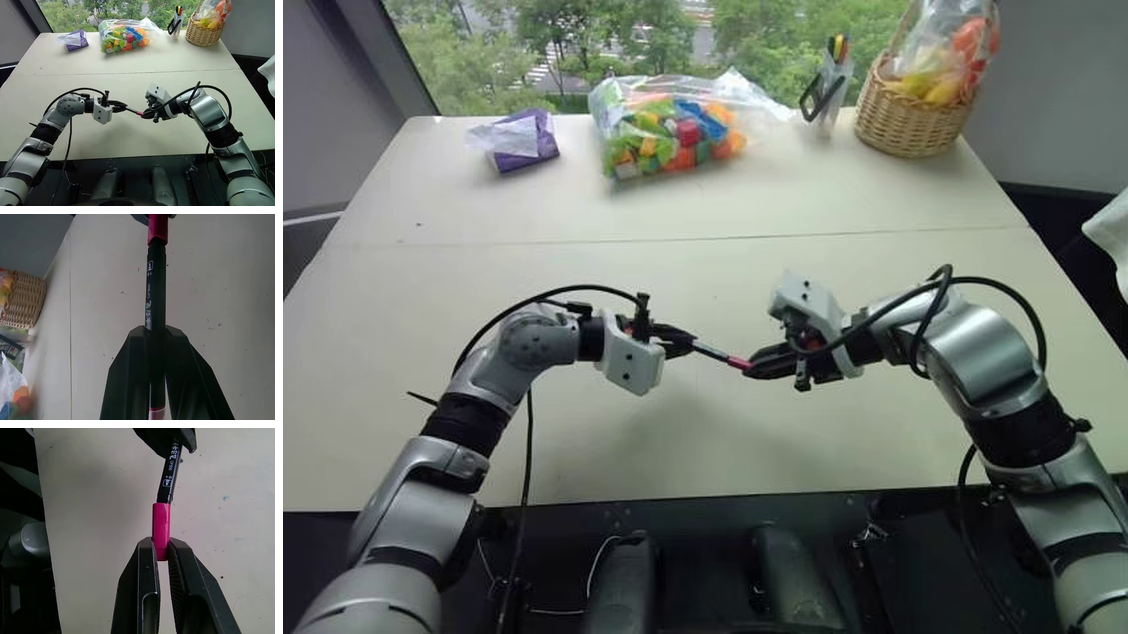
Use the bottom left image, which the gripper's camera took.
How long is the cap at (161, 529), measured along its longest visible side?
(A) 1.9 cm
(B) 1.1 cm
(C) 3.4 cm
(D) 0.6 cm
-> (C)
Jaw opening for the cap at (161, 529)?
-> 1.0 cm
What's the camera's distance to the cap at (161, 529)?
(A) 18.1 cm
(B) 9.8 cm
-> (B)
